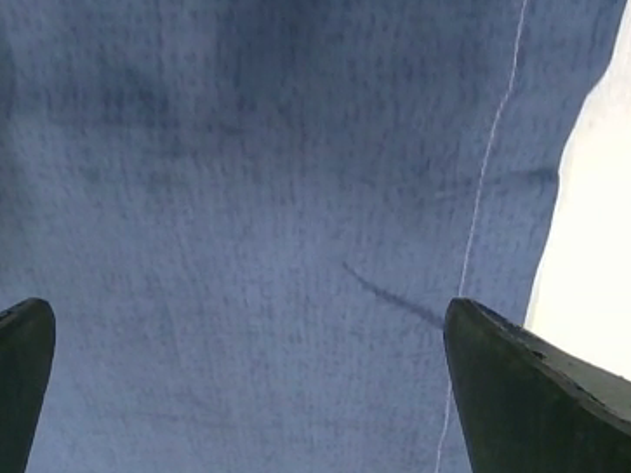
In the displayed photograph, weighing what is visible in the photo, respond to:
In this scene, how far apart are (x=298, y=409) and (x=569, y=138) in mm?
133

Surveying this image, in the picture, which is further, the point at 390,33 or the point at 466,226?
the point at 466,226

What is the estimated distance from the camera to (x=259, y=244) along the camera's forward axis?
18.8 cm

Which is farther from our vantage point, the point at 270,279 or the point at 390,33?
the point at 270,279

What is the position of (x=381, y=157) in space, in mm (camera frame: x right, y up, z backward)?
(16, 19, -164)

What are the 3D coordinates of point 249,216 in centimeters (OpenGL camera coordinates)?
(-1.8, 0.5, -18.0)

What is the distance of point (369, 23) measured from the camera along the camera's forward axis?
0.462 ft

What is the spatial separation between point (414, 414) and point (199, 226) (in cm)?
11.1

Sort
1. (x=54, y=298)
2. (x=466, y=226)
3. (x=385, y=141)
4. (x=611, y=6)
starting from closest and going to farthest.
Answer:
(x=611, y=6), (x=385, y=141), (x=466, y=226), (x=54, y=298)

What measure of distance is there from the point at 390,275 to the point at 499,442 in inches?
3.07

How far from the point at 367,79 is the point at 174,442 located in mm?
176

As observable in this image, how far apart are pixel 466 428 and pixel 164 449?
0.541 feet

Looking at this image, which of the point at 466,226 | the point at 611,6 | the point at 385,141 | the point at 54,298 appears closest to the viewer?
the point at 611,6

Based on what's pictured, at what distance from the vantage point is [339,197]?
0.570ft

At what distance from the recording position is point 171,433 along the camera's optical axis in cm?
26.1

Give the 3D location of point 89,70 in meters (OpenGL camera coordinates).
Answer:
(-0.052, 0.038, -0.151)

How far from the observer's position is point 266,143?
0.163 metres

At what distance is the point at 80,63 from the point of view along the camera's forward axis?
0.494 feet

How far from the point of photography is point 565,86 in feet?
0.504

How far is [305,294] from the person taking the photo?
20.2cm

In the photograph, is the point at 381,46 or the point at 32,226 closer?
the point at 381,46

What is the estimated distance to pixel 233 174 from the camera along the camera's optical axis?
0.170 m

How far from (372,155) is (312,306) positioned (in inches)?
2.36
